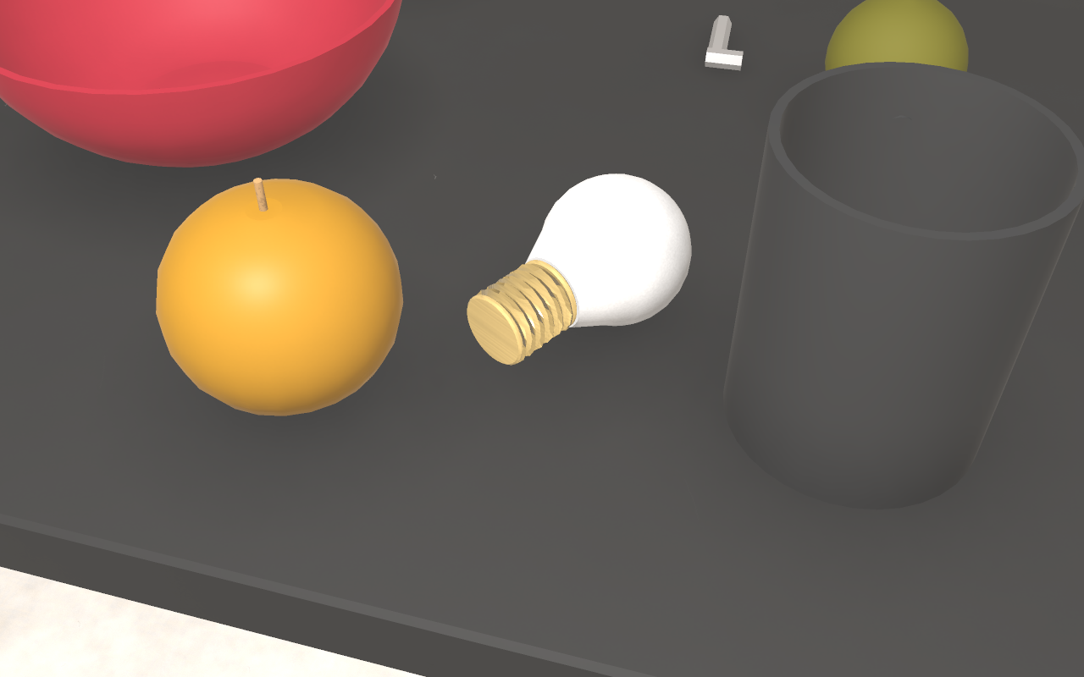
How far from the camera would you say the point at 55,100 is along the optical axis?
0.39 metres

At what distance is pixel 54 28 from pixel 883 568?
1.320ft

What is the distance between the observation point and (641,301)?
365mm

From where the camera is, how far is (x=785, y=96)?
1.014ft

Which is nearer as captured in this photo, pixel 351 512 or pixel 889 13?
pixel 351 512

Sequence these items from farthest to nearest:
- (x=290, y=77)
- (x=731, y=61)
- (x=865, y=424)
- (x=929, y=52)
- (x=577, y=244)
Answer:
(x=731, y=61) > (x=929, y=52) > (x=290, y=77) > (x=577, y=244) > (x=865, y=424)

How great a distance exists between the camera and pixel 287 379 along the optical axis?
325 millimetres

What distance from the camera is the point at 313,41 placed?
20.08 inches

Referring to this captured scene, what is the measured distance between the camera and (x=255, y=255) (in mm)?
317

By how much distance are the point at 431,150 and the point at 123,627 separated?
3.011 ft

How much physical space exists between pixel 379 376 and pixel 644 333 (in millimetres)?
92

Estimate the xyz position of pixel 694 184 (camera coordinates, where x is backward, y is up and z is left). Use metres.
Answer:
(-0.453, 0.062, -0.062)

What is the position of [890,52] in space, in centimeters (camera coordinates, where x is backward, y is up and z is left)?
(-44.0, 11.2, -13.6)

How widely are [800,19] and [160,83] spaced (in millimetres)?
304

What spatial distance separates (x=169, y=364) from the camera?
37.8cm

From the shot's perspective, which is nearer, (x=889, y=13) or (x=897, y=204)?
(x=897, y=204)

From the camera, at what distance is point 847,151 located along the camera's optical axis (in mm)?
340
